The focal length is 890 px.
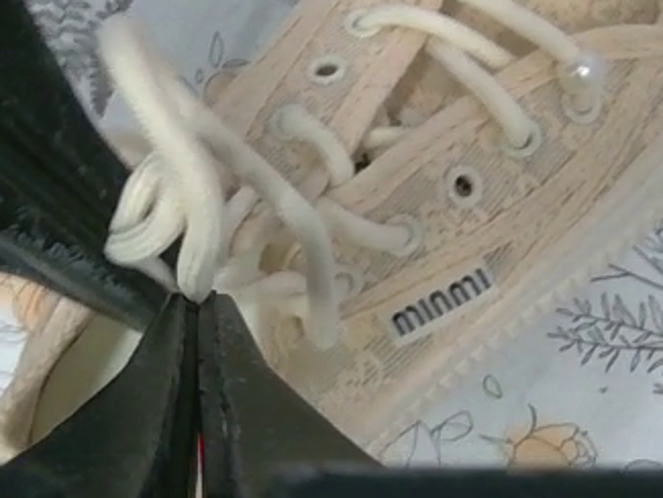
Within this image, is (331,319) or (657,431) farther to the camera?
(657,431)

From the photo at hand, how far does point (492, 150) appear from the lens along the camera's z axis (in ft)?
0.613

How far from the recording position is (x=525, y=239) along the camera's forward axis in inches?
7.52

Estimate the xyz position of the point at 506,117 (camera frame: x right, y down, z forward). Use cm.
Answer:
(3.4, -2.7, 18.2)

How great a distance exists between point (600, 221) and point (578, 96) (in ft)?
0.095

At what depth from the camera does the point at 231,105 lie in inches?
7.54

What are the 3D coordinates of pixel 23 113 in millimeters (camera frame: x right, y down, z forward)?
(-45, -20, 124)

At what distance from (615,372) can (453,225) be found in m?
0.076

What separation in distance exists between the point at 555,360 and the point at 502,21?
92mm

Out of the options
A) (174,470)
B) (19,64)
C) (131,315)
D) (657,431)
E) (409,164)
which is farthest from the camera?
(657,431)

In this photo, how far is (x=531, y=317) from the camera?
23.7cm

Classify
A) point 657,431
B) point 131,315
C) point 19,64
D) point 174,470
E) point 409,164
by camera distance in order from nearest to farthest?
point 174,470
point 19,64
point 131,315
point 409,164
point 657,431

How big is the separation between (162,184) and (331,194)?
4.8 cm

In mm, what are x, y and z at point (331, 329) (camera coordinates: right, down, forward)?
(-1, 15, 164)

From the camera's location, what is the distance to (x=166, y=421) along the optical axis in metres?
0.090

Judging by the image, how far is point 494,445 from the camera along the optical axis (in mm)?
238

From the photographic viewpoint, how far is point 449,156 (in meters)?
0.184

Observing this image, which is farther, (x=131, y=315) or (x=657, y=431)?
(x=657, y=431)

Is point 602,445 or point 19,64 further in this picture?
point 602,445

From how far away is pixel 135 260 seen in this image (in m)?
0.140

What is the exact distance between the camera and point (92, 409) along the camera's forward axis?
93mm
